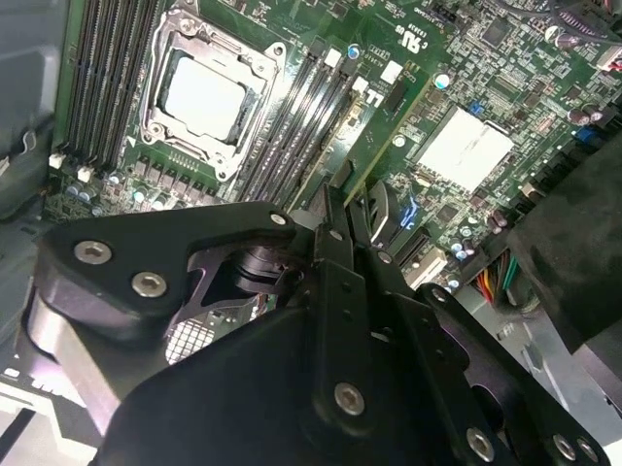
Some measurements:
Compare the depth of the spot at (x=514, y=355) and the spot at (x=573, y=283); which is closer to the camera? spot at (x=573, y=283)
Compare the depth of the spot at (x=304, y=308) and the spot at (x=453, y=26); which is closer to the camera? spot at (x=304, y=308)
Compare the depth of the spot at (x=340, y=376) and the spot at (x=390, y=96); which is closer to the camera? spot at (x=340, y=376)
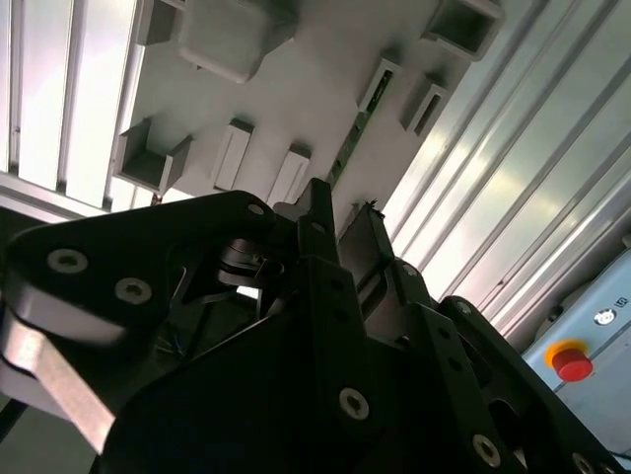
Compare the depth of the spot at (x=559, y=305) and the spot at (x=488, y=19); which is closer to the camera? spot at (x=488, y=19)
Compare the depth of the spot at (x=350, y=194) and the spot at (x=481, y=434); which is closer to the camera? spot at (x=481, y=434)
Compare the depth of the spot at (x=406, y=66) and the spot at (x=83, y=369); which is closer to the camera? spot at (x=83, y=369)
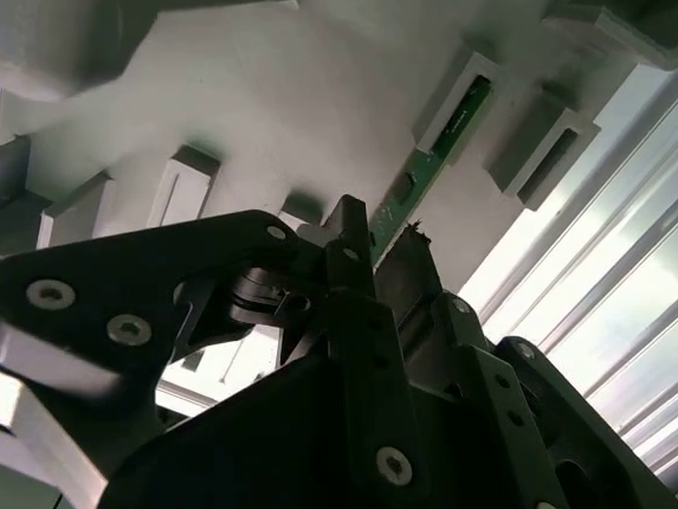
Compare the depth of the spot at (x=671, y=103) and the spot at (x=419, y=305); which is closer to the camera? spot at (x=419, y=305)
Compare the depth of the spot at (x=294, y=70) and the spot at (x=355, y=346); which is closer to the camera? spot at (x=355, y=346)
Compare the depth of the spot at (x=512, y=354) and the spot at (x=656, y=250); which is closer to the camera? spot at (x=512, y=354)
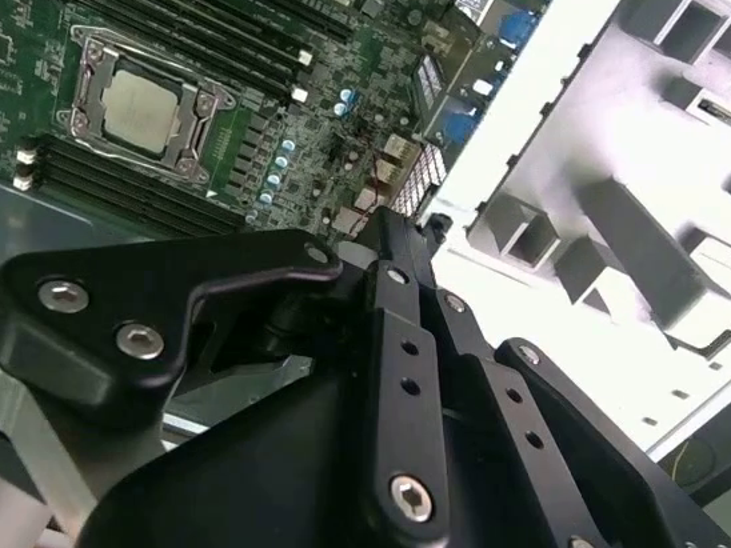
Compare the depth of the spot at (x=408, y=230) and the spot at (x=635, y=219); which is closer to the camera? spot at (x=408, y=230)
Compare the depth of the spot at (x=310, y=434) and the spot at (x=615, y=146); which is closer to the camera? spot at (x=310, y=434)
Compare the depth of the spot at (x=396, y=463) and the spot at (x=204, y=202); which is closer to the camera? spot at (x=396, y=463)
